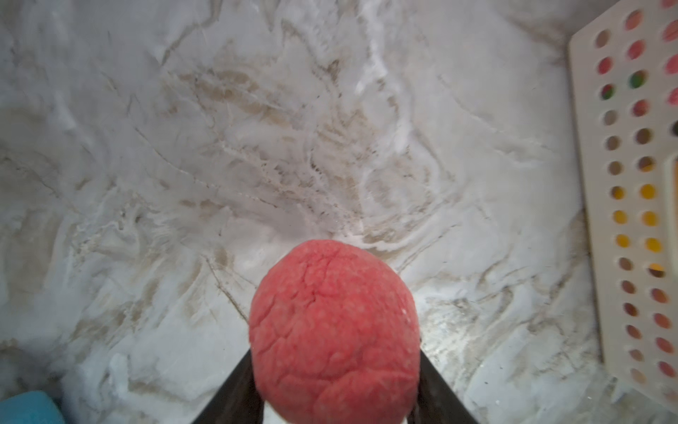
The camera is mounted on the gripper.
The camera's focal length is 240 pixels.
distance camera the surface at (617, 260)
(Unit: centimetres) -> 15.5 cm
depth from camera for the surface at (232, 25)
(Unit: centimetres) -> 15.0 cm
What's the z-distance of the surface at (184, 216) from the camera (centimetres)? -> 15.6 cm
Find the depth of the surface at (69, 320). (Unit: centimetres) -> 15.6 cm
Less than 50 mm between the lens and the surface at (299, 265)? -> No
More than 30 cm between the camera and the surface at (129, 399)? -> No
